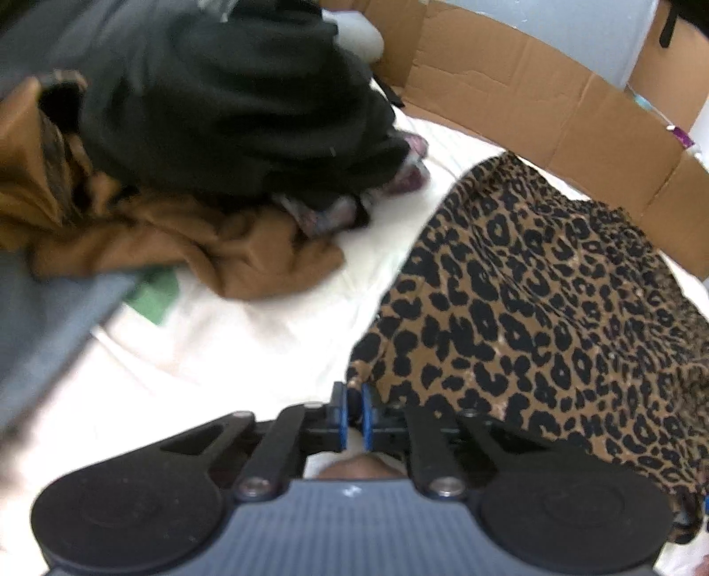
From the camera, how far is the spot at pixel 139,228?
16.7 cm.
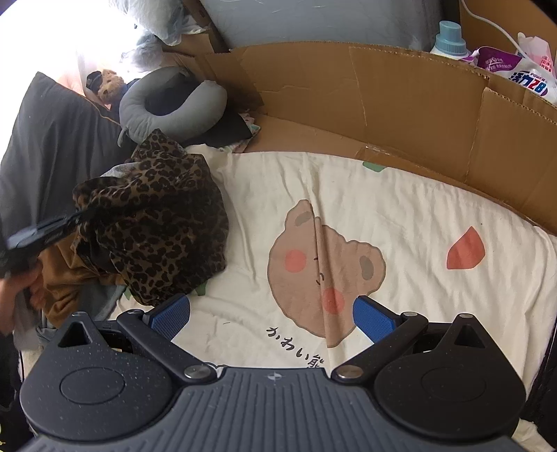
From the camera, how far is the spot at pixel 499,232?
30.0 cm.
